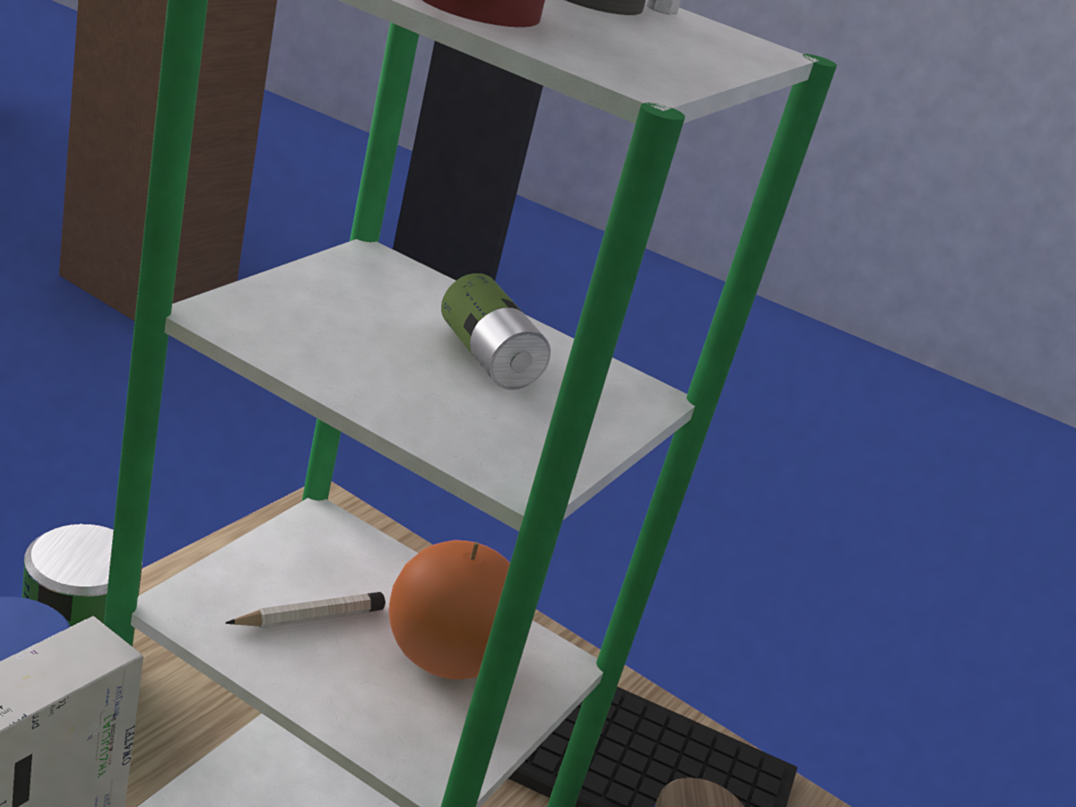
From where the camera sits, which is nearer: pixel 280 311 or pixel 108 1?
pixel 280 311

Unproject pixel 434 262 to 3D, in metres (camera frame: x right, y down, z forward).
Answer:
(-0.253, -0.345, 3.248)

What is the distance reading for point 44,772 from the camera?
671 millimetres

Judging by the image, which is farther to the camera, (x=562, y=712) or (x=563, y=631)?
(x=563, y=631)

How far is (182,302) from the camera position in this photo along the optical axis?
650mm

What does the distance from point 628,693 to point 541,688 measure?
0.993 feet

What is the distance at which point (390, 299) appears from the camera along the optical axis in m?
0.708

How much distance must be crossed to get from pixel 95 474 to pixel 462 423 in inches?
77.07

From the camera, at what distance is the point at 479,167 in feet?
10.143

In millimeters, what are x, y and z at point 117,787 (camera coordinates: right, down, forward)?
(-231, 212, 733)

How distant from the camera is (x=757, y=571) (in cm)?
265.6

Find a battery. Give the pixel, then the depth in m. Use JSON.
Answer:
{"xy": [495, 331], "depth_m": 0.642}

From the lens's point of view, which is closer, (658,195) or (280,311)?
(658,195)

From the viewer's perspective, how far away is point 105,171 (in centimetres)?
281.7

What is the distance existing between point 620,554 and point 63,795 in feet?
6.380

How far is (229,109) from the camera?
2.788 metres

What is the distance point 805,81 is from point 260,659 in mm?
407

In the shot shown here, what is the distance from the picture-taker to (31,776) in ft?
2.179
